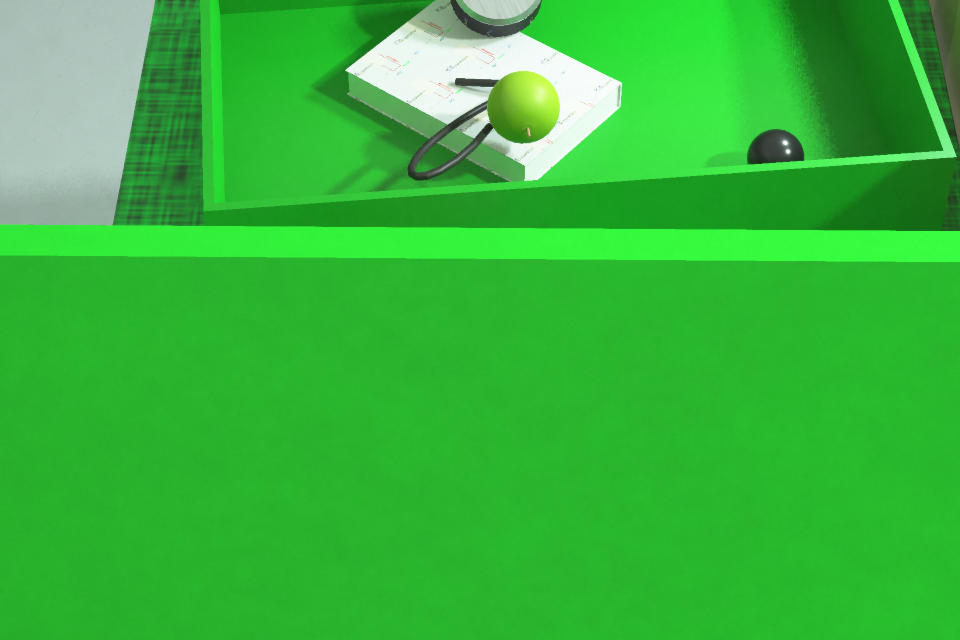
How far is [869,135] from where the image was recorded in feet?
6.233

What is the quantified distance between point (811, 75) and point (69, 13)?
150.8 centimetres

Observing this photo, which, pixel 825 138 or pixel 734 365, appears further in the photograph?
pixel 825 138

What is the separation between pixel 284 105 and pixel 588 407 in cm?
95.1

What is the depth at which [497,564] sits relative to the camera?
1133 millimetres

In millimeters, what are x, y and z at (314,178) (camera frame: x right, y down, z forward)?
(-145, -124, 1865)

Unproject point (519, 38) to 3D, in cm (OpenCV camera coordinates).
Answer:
(3.6, -25.7, 194.9)

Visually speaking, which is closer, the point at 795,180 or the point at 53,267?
the point at 53,267

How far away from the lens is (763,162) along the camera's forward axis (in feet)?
5.985

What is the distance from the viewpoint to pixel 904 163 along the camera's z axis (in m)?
1.707

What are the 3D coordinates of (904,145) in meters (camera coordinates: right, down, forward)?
(0.363, -0.149, 1.828)

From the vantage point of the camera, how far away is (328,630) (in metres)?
1.179

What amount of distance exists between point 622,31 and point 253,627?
3.176ft

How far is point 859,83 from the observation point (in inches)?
76.70

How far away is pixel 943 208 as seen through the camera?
174.8 cm

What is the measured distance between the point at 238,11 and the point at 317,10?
7.5cm

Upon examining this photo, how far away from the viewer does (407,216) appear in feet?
5.559

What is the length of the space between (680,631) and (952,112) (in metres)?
0.934

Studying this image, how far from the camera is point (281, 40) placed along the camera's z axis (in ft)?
6.543

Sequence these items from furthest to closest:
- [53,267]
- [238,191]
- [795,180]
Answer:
[238,191]
[795,180]
[53,267]

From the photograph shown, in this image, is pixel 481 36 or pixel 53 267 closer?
pixel 53 267

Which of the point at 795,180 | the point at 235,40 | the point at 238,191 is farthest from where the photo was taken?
the point at 235,40

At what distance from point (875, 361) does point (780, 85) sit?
3.174 ft
